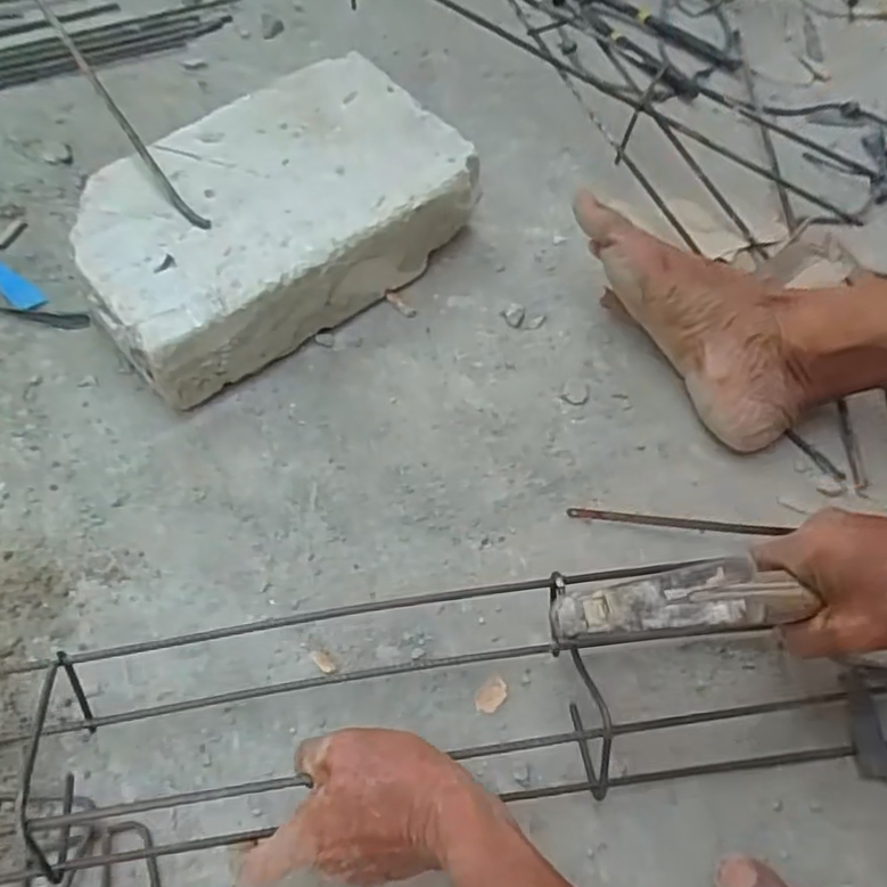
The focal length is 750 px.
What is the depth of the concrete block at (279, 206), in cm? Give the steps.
Endpoints: (97, 319), (447, 122)
Actual size: about 33.5 cm
Apparent size = sqrt((447 - 97)^2 + (319 - 122)^2) = 402 px
Depth = focal length * actual size / apparent size = 750 * 33.5 / 402 = 62.5 cm
